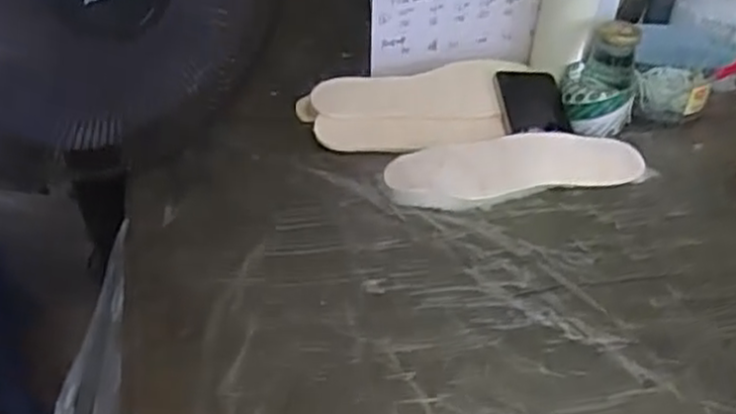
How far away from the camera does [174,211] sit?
2.290 ft

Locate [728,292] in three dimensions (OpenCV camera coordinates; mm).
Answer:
(320, 76, 668)

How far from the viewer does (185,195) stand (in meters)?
0.72

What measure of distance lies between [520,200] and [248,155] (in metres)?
0.29

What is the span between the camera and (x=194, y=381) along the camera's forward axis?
21.74 inches

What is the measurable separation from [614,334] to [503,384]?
4.49 inches

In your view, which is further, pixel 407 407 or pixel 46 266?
pixel 46 266

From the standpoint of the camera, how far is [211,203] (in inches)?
27.74

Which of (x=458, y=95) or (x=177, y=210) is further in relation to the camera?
(x=458, y=95)

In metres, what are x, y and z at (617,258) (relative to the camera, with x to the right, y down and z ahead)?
(0.234, 0.049, 0.703)

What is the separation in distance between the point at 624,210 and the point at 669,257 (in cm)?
7.2

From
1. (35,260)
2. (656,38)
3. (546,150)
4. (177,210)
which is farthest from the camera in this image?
(35,260)

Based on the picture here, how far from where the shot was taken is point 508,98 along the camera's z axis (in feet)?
3.12

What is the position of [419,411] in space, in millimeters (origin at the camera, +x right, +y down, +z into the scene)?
(38, 149, 549)

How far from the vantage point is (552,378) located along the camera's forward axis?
0.58 metres

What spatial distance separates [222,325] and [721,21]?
678 millimetres

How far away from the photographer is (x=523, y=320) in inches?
25.02

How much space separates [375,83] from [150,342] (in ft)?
1.33

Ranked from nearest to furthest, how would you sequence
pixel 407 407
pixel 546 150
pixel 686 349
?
pixel 407 407, pixel 686 349, pixel 546 150

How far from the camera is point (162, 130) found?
781mm

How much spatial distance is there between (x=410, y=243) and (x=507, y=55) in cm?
35.6

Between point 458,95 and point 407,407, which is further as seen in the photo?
point 458,95

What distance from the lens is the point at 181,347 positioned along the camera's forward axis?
1.935 ft
